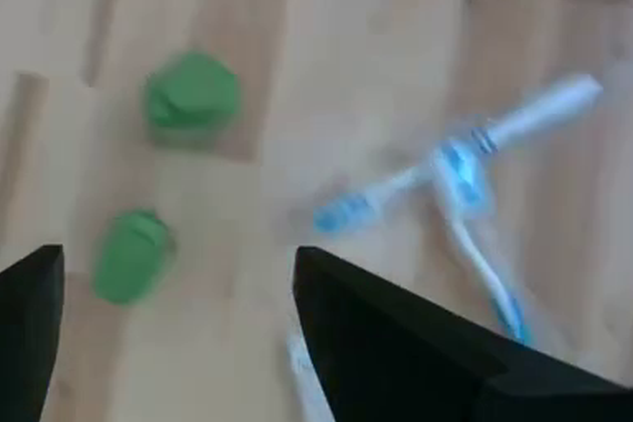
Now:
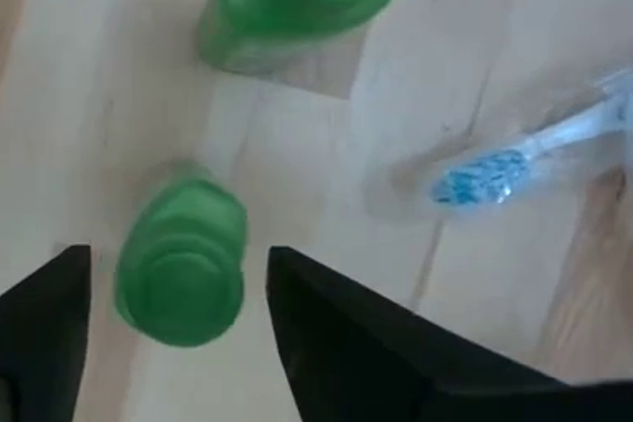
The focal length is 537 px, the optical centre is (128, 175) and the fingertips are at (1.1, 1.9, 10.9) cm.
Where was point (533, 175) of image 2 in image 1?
[381, 209]
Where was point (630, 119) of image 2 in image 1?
[435, 173]
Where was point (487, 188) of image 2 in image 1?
[352, 218]
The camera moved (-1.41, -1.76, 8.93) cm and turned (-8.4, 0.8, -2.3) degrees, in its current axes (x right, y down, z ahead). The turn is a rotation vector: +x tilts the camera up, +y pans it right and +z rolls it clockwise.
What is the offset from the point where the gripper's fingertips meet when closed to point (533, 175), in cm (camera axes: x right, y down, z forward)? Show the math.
In image 1: (381, 209)
Lens distortion: small
Without the rotation = (381, 209) rotated by (8.4, -0.8, 2.3) degrees = (372, 140)
Disparity in x = 372 - 533 = -161 px
Pixels from centre = 372 - 128 = 244 px
Depth = (focal length * move right - pixels from centre * move ahead) / disparity = (537 * (-1.41) - 244 * 8.93) / (-161) = (-757.17 - 2178.92) / (-161) = -2936.09 / (-161) = 18.2 cm
Right of the camera ≈ 13.9 cm
Down from the camera ≈ 0.0 cm
Offset = (right, down, depth) - fingertips = (13.9, 0.0, 18.2) - (1.1, 1.9, 10.9) = (12.8, -1.9, 7.3) cm
Is that point where the fingertips would close? no
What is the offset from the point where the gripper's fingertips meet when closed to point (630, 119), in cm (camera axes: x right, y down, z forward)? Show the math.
In image 1: (435, 173)
Lens distortion: small
Without the rotation = (435, 173) rotated by (8.4, -0.8, 2.3) degrees = (429, 106)
Disparity in x = 429 - 630 = -201 px
Pixels from centre = 429 - 128 = 301 px
Depth = (focal length * move right - pixels from centre * move ahead) / disparity = (537 * (-1.41) - 301 * 8.93) / (-201) = (-757.17 - 2687.93) / (-201) = -3445.1 / (-201) = 17.1 cm
Right of the camera ≈ 16.2 cm
Down from the camera ≈ -1.8 cm
Offset = (right, down, depth) - fingertips = (16.2, -1.8, 17.1) - (1.1, 1.9, 10.9) = (15.1, -3.7, 6.2) cm
Is that point where the fingertips would close? no
